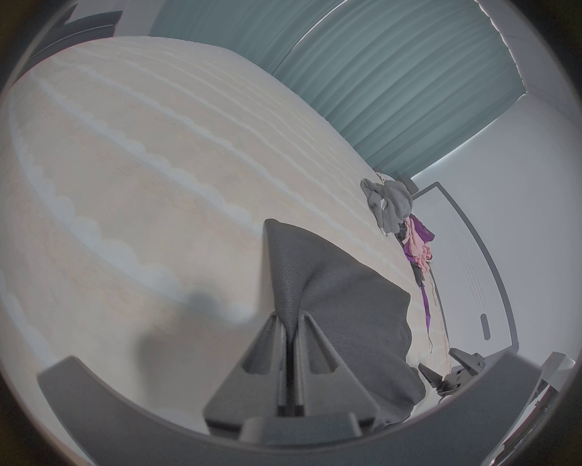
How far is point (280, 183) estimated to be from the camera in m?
0.193

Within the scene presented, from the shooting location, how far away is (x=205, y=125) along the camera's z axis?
0.502ft

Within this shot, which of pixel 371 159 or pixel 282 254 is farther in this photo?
pixel 371 159

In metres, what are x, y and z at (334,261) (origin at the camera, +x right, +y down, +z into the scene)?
(0.046, 0.029, 0.159)

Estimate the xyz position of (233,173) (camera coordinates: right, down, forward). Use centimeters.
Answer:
(-5.8, -6.2, 15.0)

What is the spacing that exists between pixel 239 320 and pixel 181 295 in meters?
0.040

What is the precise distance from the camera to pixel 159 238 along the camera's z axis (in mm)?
83

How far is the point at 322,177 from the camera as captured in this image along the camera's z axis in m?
0.299

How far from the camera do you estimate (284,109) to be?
39.9 cm

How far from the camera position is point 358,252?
9.65 inches

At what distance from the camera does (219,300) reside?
9.1 cm

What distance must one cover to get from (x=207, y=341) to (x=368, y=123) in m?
1.686

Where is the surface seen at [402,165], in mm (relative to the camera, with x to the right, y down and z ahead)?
(1217, -736, 1396)

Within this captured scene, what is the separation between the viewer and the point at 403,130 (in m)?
1.102

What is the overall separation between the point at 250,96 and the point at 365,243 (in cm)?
41.1

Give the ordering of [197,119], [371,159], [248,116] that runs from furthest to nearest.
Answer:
[371,159] > [248,116] > [197,119]

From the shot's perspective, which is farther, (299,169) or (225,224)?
(299,169)

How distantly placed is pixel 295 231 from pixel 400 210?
0.407m

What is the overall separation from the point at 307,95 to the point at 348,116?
1.319ft

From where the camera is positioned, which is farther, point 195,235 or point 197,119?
point 197,119

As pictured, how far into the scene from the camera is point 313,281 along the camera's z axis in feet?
0.431

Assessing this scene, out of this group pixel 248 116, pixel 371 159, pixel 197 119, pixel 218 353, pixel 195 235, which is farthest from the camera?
pixel 371 159

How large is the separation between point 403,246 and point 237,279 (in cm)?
66.0
